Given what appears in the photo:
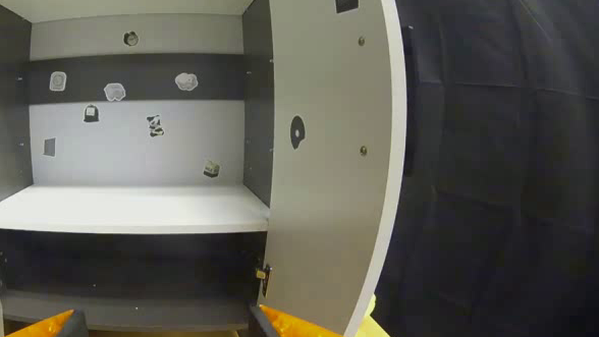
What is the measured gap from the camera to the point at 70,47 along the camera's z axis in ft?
1.743

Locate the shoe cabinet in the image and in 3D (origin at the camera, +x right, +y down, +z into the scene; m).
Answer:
(131, 100), at (-0.347, -0.170, 0.611)

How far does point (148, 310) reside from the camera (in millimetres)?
487

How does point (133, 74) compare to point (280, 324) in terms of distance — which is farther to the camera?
point (133, 74)

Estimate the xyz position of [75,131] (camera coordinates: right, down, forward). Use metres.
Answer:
(-0.470, -0.094, 0.572)

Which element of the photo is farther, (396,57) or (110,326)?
(110,326)

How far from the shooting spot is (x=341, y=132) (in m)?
0.295

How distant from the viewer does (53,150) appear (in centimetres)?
55.7

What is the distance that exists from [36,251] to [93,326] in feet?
1.089

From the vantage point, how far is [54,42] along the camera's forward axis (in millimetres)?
512

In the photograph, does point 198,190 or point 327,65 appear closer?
point 327,65

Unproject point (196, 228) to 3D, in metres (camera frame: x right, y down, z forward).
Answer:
(-0.146, 0.100, 0.447)

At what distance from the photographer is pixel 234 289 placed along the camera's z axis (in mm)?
613

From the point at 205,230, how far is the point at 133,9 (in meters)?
0.533

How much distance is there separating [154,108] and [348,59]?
50.8 cm

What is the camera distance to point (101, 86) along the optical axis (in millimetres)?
578

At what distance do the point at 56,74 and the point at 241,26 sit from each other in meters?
0.439

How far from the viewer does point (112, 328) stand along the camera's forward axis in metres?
0.423
